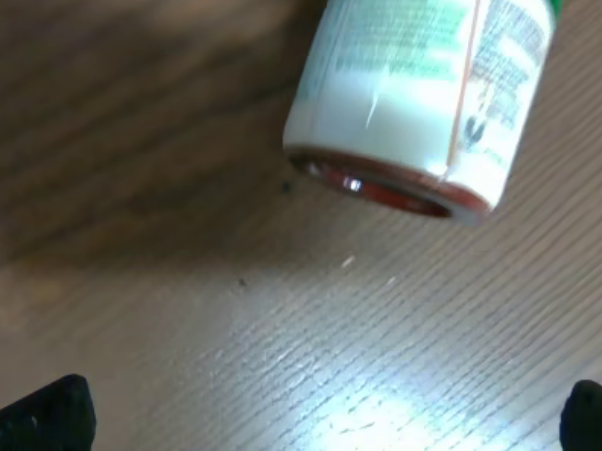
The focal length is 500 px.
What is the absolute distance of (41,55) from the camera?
170 mm

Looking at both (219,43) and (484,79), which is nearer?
(484,79)

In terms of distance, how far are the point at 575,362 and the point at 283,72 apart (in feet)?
0.529

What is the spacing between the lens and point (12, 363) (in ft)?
0.548

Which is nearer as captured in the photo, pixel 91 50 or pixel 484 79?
pixel 484 79

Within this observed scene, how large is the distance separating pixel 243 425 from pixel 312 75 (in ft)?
0.402

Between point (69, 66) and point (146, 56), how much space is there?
0.083 ft

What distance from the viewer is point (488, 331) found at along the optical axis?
7.38 inches

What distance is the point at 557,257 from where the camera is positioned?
0.626 ft

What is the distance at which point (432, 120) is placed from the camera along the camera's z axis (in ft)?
0.369

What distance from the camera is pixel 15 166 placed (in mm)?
168

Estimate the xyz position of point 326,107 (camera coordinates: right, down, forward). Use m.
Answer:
(0.006, -0.028, 0.119)

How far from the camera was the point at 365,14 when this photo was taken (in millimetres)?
118

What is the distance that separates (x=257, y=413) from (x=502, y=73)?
136mm

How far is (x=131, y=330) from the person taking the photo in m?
0.172

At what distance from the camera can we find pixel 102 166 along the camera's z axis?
17.1cm

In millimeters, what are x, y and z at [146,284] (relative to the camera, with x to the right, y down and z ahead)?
(-53, 20, 172)

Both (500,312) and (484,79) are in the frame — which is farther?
(500,312)

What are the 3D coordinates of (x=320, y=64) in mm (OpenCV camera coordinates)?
(5, -40, 123)

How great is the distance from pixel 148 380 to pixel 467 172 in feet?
0.415
